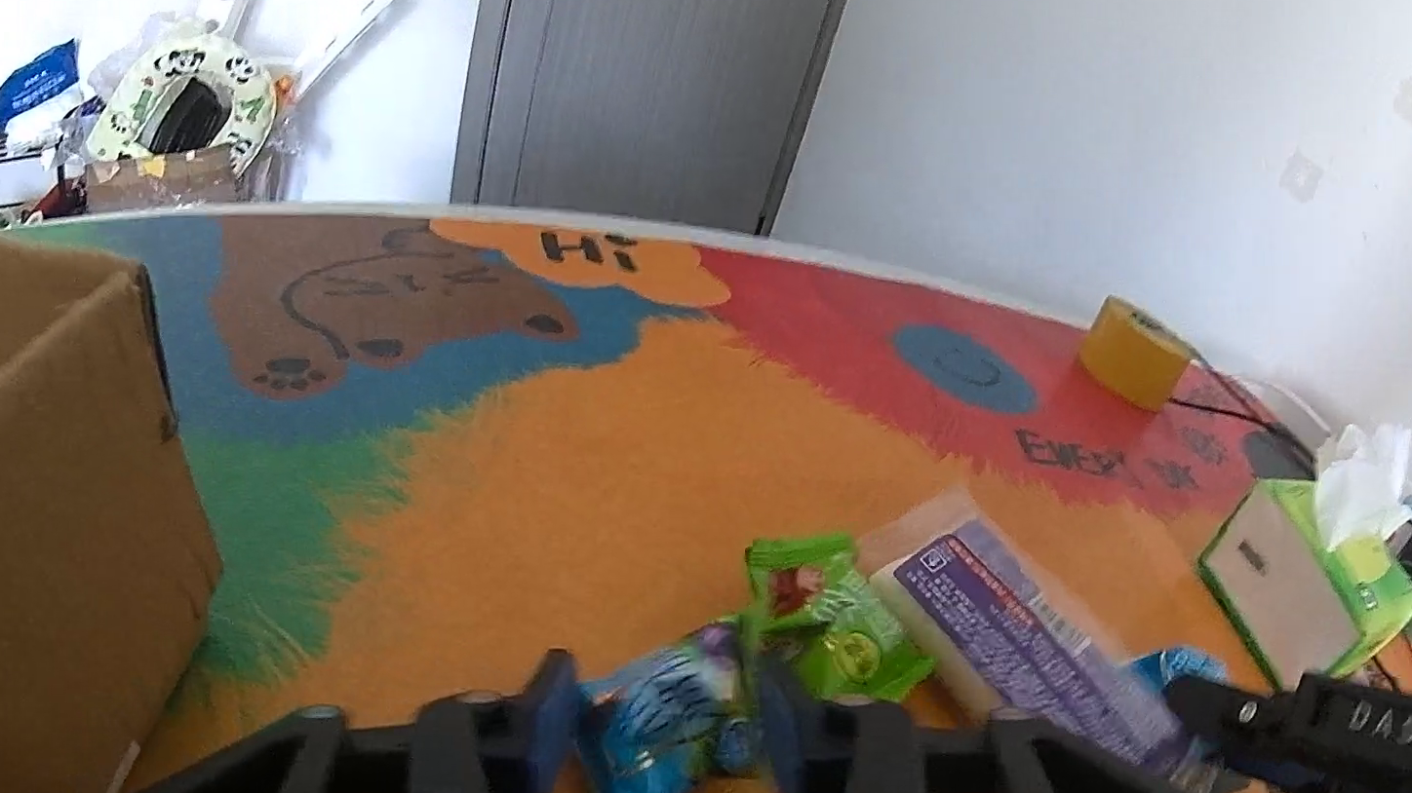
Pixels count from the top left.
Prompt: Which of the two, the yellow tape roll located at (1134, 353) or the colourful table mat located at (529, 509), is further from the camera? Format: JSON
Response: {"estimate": "yellow tape roll"}

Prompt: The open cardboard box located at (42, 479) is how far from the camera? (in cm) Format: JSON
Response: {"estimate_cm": 7.8}

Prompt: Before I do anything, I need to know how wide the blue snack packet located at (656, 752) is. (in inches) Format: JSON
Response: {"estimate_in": 1.3}

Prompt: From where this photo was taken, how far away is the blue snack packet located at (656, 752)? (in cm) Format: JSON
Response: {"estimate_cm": 14.3}

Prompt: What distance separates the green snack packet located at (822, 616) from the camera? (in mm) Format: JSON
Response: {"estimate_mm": 176}

